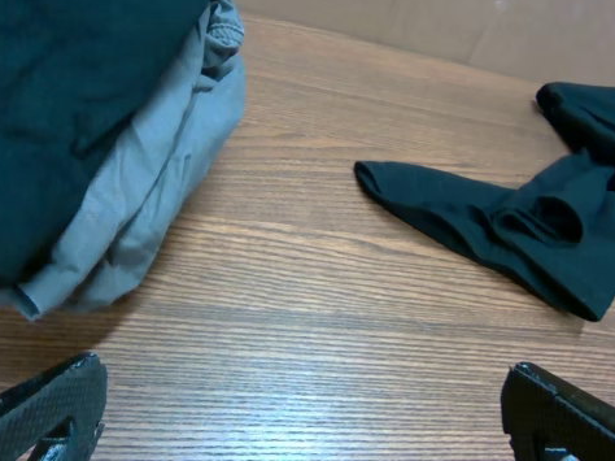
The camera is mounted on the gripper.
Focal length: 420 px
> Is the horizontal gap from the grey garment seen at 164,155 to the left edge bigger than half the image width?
no
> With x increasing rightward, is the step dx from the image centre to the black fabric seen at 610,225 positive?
yes
